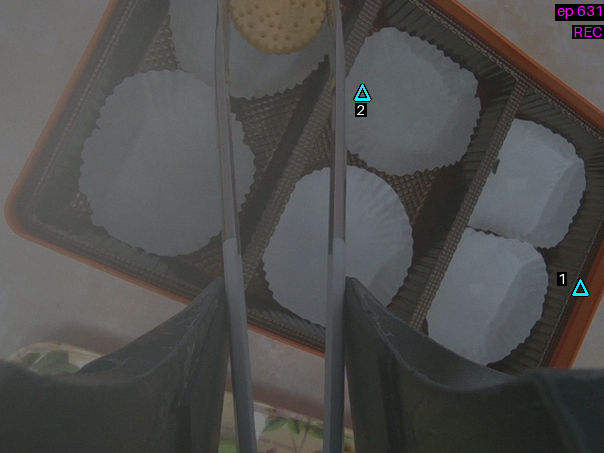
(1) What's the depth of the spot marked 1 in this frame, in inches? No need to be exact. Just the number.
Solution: 11
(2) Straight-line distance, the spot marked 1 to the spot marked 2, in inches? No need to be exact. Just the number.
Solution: 8
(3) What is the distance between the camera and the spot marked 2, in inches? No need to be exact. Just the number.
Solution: 10
